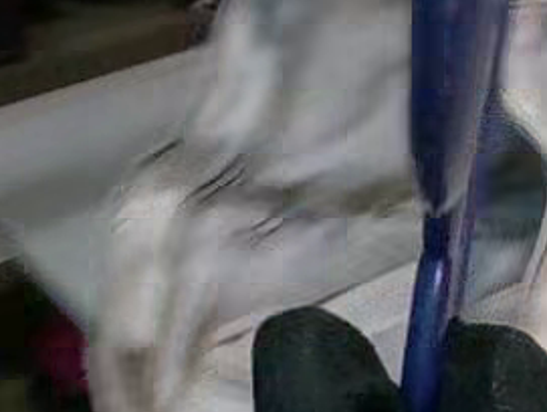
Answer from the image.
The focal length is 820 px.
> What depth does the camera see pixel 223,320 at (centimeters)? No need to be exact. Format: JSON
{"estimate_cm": 34}
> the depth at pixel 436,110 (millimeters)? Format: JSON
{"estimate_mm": 80}
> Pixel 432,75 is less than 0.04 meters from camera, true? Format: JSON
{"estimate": false}
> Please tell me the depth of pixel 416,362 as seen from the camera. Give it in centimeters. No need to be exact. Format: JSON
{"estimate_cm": 9}
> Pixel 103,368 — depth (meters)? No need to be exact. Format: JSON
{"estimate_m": 0.32}
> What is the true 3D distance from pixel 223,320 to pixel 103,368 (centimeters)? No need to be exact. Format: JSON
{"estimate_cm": 5}
